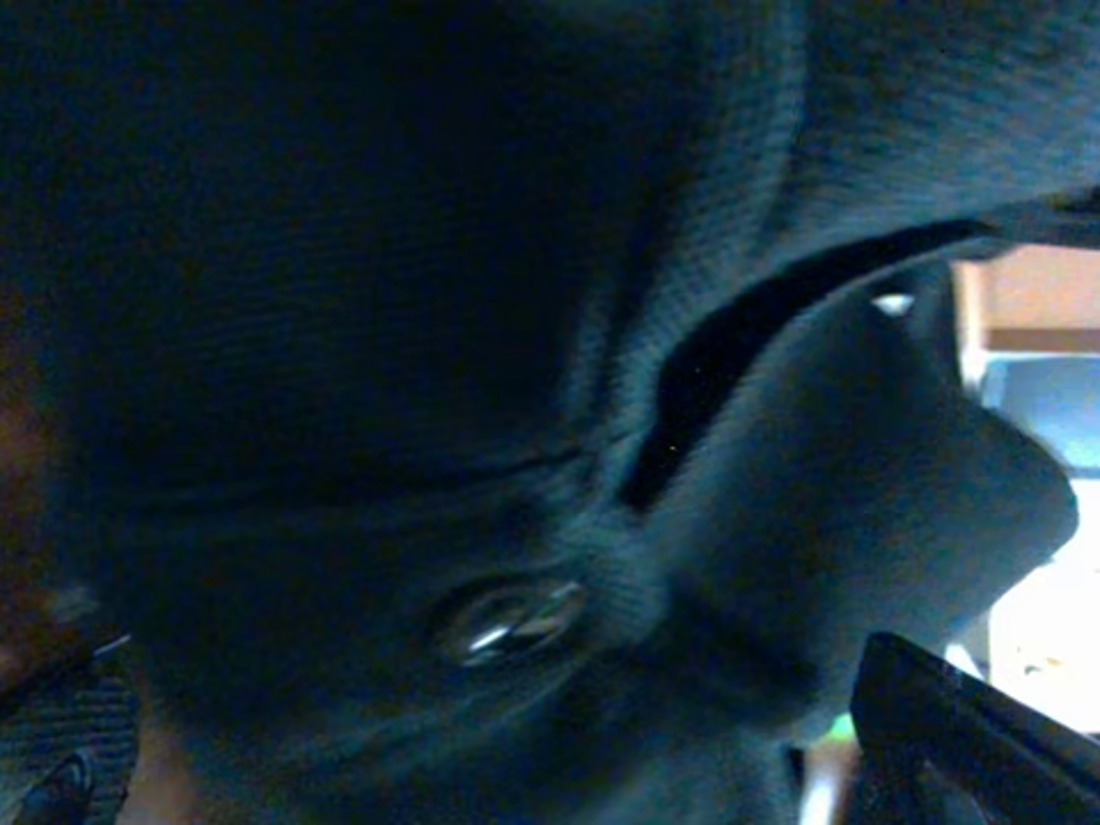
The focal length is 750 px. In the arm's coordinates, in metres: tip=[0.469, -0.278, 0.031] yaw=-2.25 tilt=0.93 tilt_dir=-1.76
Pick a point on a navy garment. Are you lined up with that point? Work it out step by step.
Navy garment: at (454, 250)
Going straight down, the gripper lands at: (491, 677)
Gap right in the picture ≈ -0.022 m
Gap up in the picture ≈ 0.049 m
Picture right, in the arm's axes = (cos(yaw), sin(yaw)) = (cos(-2.25), sin(-2.25)) = (-0.628, -0.778)
Picture up, in the arm's axes = (-sin(yaw), cos(yaw)) = (0.778, -0.628)
Move = gap right × picture right + gap up × picture up = -0.022 × (-0.628, -0.778) + 0.049 × (0.778, -0.628) = (0.052, -0.014) m
New position = tip + move = (0.469, -0.278) + (0.052, -0.014) = (0.521, -0.292) m
Length of the move = √(0.052² + (-0.014)²) = 0.054 m
Lined up (within 0.02 m)? 0.054 ≥ 0.02, so no
